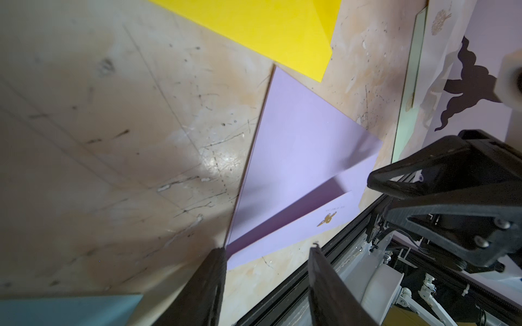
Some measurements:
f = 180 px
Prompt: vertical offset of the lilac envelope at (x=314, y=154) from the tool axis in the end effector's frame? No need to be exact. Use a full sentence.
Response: The vertical component of the lilac envelope at (x=314, y=154)'s offset from the gripper axis, in the wrist image, is 0.03 meters up.

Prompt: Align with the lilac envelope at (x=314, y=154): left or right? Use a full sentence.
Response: To reach the lilac envelope at (x=314, y=154), the hand has to go right.

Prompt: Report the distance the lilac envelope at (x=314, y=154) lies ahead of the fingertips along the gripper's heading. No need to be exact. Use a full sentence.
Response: Along the tool axis, the lilac envelope at (x=314, y=154) sits beyond the tool tip by 0.06 meters.

